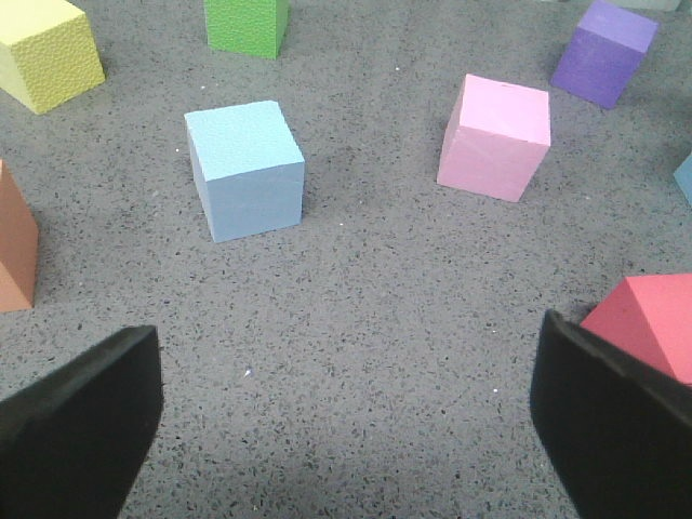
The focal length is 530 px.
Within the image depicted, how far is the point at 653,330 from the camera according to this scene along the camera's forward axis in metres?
0.273

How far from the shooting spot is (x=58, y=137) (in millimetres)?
385

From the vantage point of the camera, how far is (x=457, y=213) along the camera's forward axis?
386 mm

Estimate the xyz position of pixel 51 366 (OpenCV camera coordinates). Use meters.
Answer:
(-0.158, 0.070, 0.286)

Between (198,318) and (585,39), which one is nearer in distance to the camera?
(198,318)

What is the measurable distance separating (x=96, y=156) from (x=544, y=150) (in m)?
0.310

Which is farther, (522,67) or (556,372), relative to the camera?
(522,67)

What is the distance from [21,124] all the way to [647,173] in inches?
19.10

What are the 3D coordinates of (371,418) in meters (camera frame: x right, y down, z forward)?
(0.013, 0.099, 0.288)

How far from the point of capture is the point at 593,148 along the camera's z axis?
44.9cm

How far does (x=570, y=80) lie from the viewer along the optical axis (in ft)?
1.589

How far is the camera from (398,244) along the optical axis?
36.3 cm

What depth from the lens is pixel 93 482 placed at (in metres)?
0.077

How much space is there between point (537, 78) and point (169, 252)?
1.217 feet

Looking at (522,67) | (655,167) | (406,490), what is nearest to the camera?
(406,490)

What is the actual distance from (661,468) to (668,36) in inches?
25.38

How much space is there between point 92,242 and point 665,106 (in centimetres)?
50.0

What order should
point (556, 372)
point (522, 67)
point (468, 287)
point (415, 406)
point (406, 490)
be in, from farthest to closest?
point (522, 67)
point (468, 287)
point (415, 406)
point (406, 490)
point (556, 372)

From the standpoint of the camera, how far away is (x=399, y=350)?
0.314 meters

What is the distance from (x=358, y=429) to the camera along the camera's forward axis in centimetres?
28.4

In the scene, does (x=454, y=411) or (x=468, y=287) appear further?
(x=468, y=287)

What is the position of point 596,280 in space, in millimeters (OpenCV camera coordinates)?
(170, 31, 364)

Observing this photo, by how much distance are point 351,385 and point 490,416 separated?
79mm
